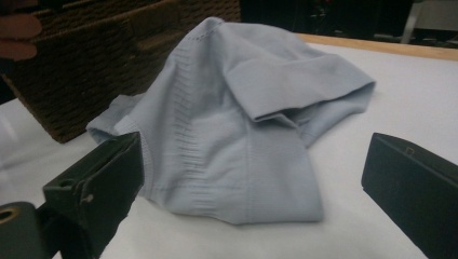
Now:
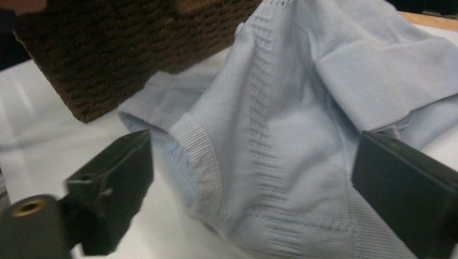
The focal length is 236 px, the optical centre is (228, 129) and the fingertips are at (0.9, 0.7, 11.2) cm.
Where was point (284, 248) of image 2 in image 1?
[203, 206]
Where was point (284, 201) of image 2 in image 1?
[203, 174]
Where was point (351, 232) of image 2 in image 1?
[247, 188]
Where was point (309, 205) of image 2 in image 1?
[220, 174]
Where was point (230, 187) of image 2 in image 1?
[160, 165]
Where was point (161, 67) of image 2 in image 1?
[127, 94]
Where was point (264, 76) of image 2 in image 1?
[185, 88]
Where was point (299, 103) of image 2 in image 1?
[220, 106]
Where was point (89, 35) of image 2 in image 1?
[64, 71]
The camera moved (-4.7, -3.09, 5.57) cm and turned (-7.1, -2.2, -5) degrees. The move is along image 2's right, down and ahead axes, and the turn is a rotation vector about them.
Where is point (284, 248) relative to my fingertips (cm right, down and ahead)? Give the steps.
Match in image 1: (203, 206)
Lens distortion: small
Without the rotation = (203, 206) rotated by (7.1, 2.2, 5) degrees = (208, 173)
Disparity in x = 208 − 284 = -76 px
Pixels from centre = 208 − 228 = -20 px
Depth = (focal length × move right − pixels from centre × move ahead) / disparity = (236 × (-4.7) − (-20) × 5.57) / (-76) = (-1109.2 − (-111.4)) / (-76) = -997.8 / (-76) = 13.1 cm
Right of the camera = (x − centre x) × depth / focal length = (284 − 228) × 13.1 / 236 = 3.1 cm
Down from the camera = (y − centre y) × depth / focal length = (248 − 129) × 13.1 / 236 = 6.6 cm
Offset = (right, down, depth) − fingertips = (3.1, 6.6, 13.1) − (0.9, 0.7, 11.2) = (2.2, 5.9, 1.9) cm
If I closed now, would that point be between the fingertips? no
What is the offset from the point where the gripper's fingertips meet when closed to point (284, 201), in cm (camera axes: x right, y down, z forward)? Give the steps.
Match in image 1: (203, 174)
Lens distortion: small
Without the rotation = (203, 174) rotated by (7.1, 2.2, 5) degrees = (210, 142)
Disparity in x = 210 − 284 = -74 px
Pixels from centre = 210 − 228 = -18 px
Depth = (focal length × move right − pixels from centre × move ahead) / disparity = (236 × (-4.7) − (-18) × 5.57) / (-74) = (-1109.2 − (-100.26)) / (-74) = -1008.94 / (-74) = 13.6 cm
Right of the camera = (x − centre x) × depth / focal length = (284 − 228) × 13.6 / 236 = 3.2 cm
Down from the camera = (y − centre y) × depth / focal length = (201 − 129) × 13.6 / 236 = 4.1 cm
Offset = (right, down, depth) − fingertips = (3.2, 4.1, 13.6) − (0.9, 0.7, 11.2) = (2.3, 3.4, 2.4) cm
If I closed now, would that point be between the fingertips? no
